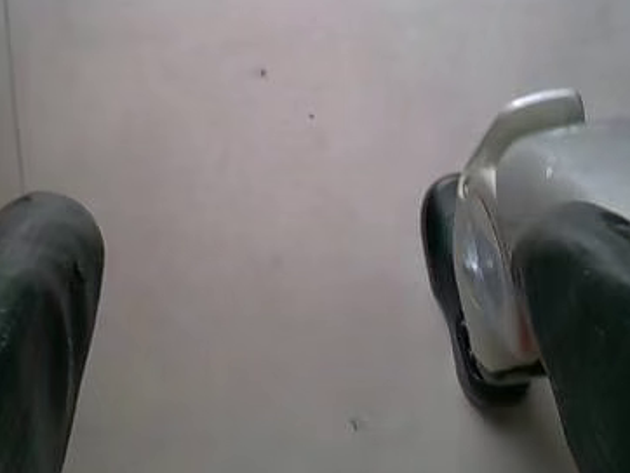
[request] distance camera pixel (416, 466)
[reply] 0.631 m
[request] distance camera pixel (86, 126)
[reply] 0.605 m
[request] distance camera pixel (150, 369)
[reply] 0.631 m
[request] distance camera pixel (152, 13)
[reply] 0.588 m
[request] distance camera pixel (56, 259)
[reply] 0.079 m
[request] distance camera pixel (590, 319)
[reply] 0.082 m
